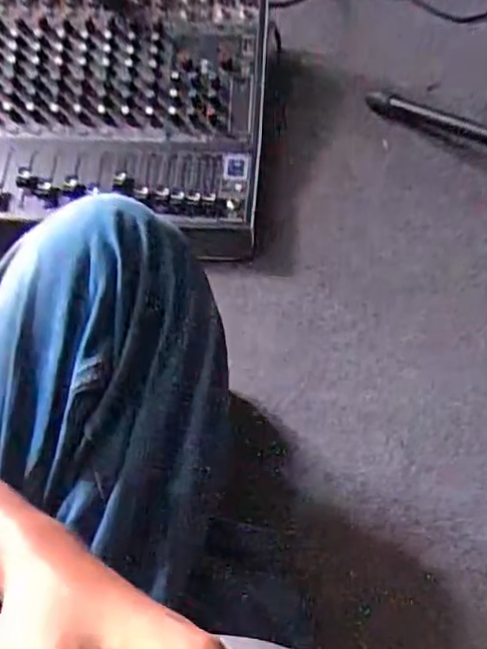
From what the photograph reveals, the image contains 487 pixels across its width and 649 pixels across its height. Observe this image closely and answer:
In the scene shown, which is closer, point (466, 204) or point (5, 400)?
point (5, 400)

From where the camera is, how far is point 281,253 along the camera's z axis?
71.2 cm

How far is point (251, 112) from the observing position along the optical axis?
0.769m

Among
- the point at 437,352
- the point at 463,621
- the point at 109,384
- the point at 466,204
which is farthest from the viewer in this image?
the point at 466,204

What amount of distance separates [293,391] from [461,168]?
36.0cm

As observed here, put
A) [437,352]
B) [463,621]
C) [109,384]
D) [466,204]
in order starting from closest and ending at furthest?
[109,384], [463,621], [437,352], [466,204]

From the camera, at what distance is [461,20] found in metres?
0.923

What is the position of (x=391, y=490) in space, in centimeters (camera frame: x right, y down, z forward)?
(14.5, 16.2, 54.4)

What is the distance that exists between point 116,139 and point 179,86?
0.093 metres

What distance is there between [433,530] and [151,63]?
60.2 cm

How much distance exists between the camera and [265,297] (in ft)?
2.260

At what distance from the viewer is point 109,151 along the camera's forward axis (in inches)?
30.17

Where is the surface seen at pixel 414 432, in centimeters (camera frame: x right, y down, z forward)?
(17.6, 11.2, 58.5)

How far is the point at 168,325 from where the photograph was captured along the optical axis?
0.429 m

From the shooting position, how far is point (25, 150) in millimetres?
776

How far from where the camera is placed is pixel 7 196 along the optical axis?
731 mm

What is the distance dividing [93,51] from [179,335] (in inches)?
19.15

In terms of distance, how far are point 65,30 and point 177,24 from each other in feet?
0.430

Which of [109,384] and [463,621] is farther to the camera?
[463,621]

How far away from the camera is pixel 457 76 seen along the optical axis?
104.2cm

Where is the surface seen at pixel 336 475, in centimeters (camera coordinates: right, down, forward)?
(9.2, 15.0, 56.1)

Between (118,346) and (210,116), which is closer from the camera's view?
(118,346)

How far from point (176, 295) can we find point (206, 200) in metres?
0.303
